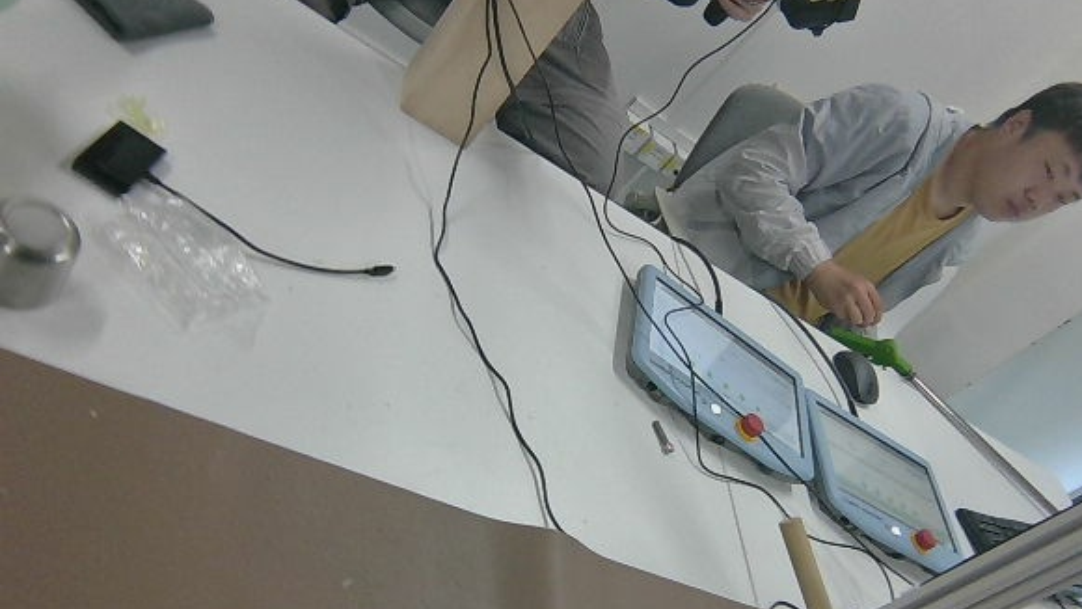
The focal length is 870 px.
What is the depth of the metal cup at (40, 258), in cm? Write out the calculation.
Actual size ≈ 7.1 cm
Edges: (40, 200), (40, 304)
Size in pixels = 304 - 200 = 104 px
Distance = focal length · actual size / size in pixels = 870 · 7.1 / 104 = 59.4 cm
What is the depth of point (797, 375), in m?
1.256
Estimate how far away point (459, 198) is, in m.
1.019
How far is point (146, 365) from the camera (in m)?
0.631
